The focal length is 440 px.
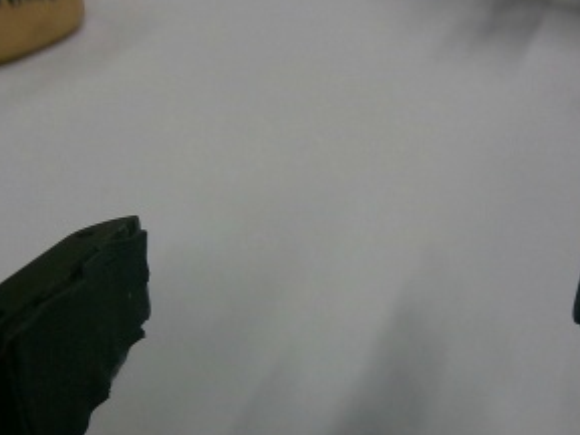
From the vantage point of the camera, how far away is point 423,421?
0.450ft

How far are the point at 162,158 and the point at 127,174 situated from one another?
0.66 inches

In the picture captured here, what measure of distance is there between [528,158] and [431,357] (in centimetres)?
13.7

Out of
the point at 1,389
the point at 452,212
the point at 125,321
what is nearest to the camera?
the point at 1,389

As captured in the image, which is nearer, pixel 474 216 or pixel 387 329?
pixel 387 329

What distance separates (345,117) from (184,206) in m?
0.101

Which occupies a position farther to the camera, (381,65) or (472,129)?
(381,65)

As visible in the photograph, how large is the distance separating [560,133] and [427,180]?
0.103 m

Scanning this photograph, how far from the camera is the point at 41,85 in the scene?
0.226 metres

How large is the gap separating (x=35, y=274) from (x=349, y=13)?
299mm

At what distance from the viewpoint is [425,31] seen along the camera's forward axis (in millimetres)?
307

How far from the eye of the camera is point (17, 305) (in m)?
0.063

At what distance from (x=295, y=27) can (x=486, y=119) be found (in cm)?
13.8

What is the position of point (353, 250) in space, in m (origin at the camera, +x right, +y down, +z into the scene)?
(0.026, 0.014, 0.178)

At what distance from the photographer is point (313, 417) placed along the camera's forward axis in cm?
13.6

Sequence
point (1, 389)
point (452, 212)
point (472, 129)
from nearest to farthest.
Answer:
point (1, 389), point (452, 212), point (472, 129)

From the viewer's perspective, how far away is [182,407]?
0.135 m

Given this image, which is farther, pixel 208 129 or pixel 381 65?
pixel 381 65

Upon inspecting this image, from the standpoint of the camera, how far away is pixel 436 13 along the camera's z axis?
0.328m

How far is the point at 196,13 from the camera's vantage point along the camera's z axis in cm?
28.8

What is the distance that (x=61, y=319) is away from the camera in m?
0.067

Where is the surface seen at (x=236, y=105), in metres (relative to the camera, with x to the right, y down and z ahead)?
(-0.027, -0.058, 0.231)

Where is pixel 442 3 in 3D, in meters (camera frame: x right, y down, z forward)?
(0.122, -0.172, 0.341)
